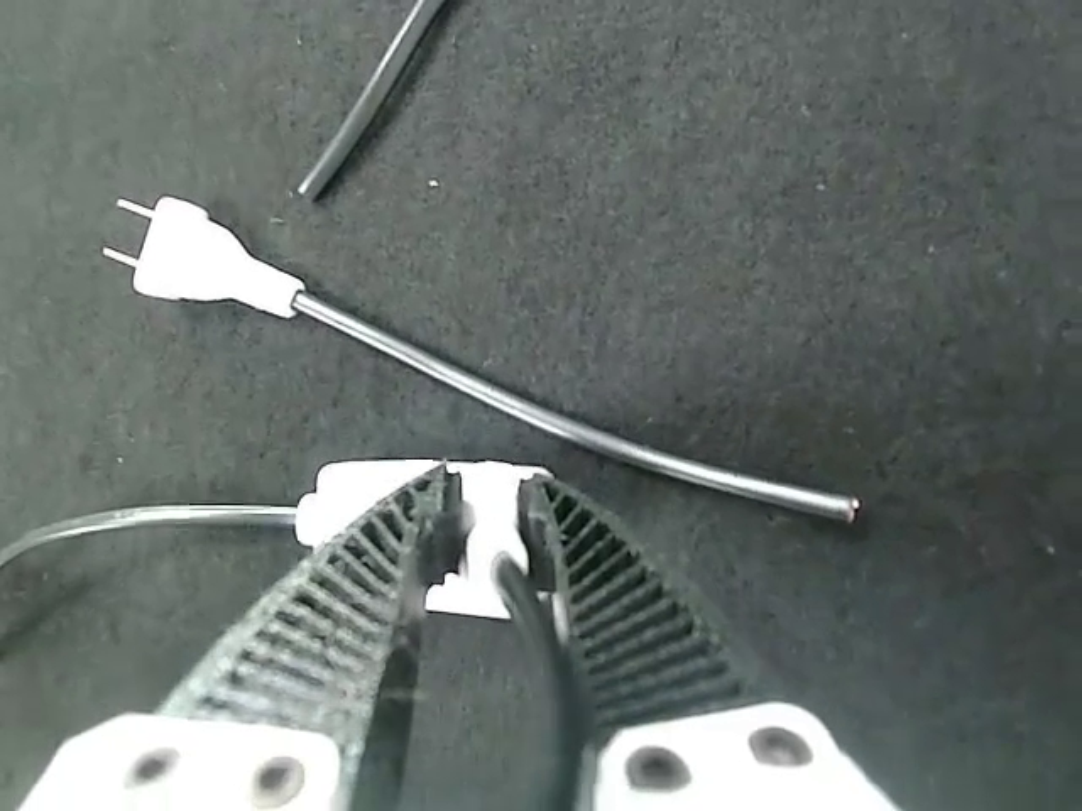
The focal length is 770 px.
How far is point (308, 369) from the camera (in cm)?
18.3
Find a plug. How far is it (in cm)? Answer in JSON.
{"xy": [195, 266], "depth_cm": 18.0}
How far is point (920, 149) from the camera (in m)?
0.144
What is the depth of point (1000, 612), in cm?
14.2
